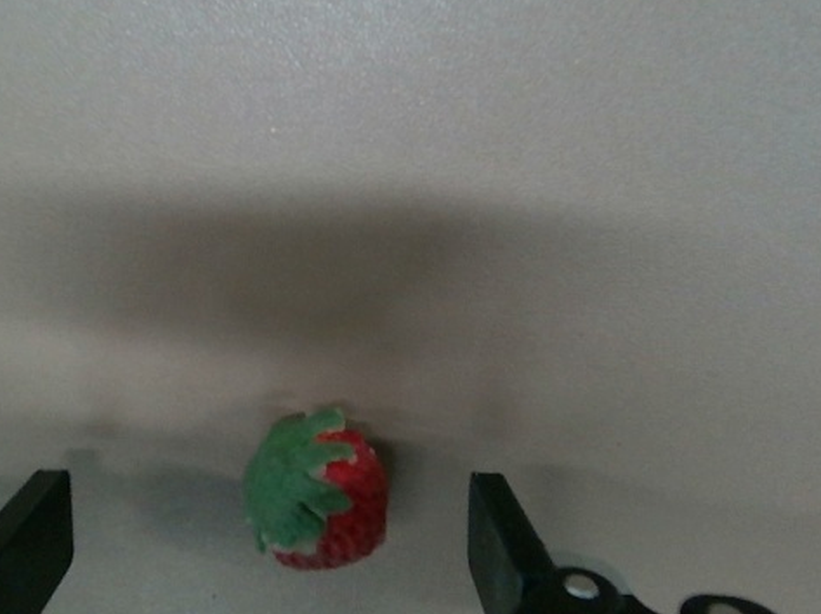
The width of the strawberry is 29 mm.
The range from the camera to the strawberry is 133 mm.
